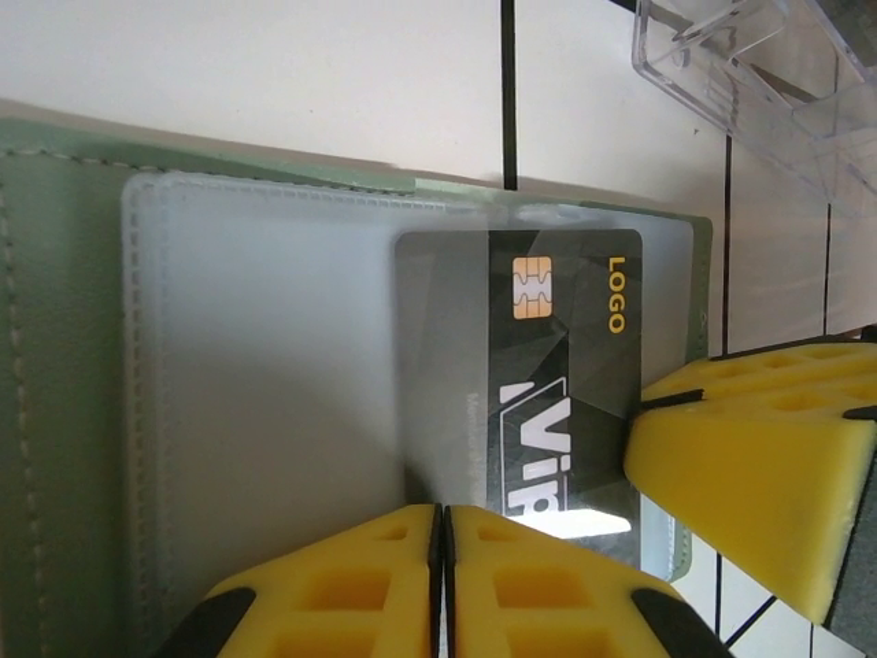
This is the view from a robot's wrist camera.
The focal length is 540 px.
How much more must the gripper move forward for its fingers to be level with the credit cards at (547, 370)?
2 cm
How far do the fingertips need to slide left or right to match up with the grey-green wallet at (62, 343)?
A: left 4 cm
B: right 4 cm
A
Distance of the grey-green wallet at (62, 343) from the lens?
A: 1 cm
B: 2 cm
C: 4 cm
D: 6 cm
D
Which way should the end effector shift to line up with the credit cards at (547, 370), left or right?
A: right
B: left
A
